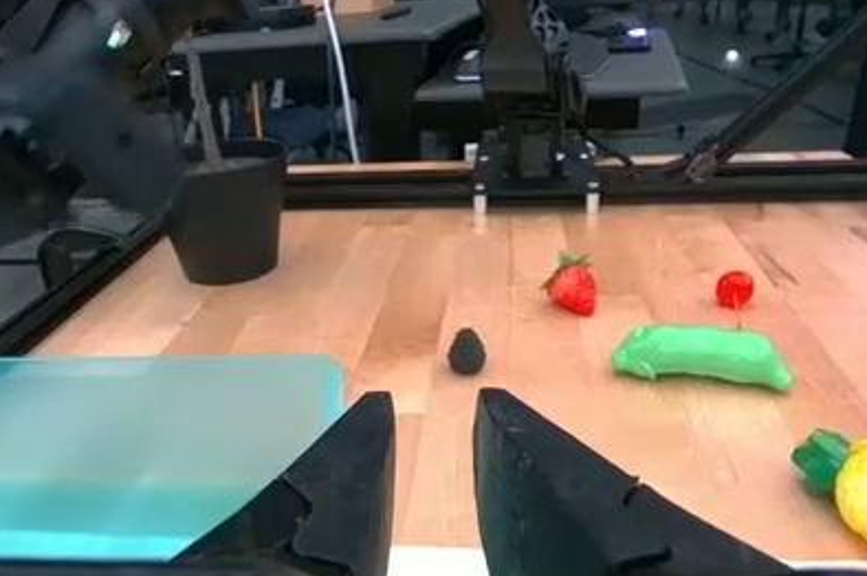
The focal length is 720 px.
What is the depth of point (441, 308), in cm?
52.5
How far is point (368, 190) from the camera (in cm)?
75.7
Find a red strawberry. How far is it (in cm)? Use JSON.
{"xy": [573, 291], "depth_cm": 49.5}
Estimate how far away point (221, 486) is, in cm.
35.1
